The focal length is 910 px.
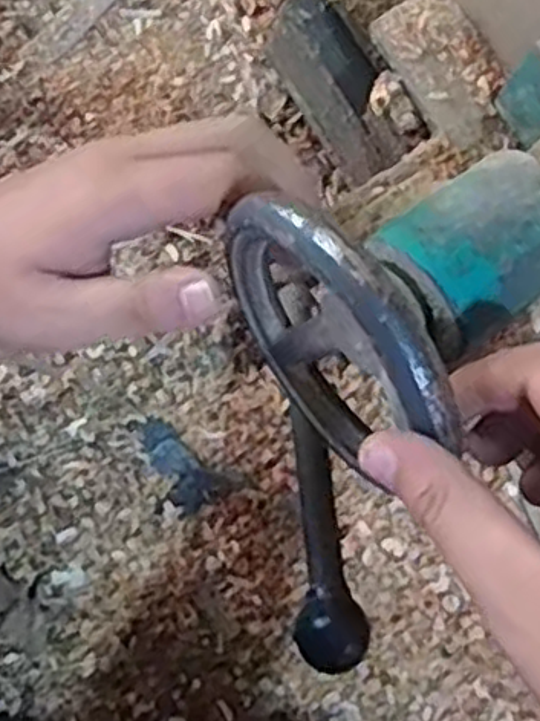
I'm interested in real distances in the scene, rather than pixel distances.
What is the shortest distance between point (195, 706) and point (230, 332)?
20.8 centimetres

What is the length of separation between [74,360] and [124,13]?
0.226 metres

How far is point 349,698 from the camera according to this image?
55.8 centimetres

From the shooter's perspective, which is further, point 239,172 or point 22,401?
point 22,401

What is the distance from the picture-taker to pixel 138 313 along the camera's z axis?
1.037ft

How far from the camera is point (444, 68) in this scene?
1.276ft

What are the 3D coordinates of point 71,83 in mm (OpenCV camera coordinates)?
(-128, -177, 561)

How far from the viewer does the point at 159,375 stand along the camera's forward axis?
544 millimetres

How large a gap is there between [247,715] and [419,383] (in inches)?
13.78

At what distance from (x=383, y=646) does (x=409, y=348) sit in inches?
13.12

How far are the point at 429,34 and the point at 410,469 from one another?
216 mm

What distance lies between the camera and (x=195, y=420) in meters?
0.545

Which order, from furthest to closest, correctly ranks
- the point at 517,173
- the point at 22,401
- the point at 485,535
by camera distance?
the point at 22,401 > the point at 517,173 > the point at 485,535

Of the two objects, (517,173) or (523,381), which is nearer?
(523,381)

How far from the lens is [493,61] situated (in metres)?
0.392

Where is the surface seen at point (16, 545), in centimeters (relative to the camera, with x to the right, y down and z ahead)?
(-14.2, 10.1, 53.4)

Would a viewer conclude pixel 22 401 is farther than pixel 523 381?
Yes

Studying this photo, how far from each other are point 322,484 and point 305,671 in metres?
0.178

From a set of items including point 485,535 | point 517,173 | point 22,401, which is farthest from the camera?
point 22,401

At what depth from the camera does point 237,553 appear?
548mm

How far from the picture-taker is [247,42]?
1.780ft

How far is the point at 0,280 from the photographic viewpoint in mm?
322

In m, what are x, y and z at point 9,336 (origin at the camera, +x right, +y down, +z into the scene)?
(-0.094, -0.010, 0.330)
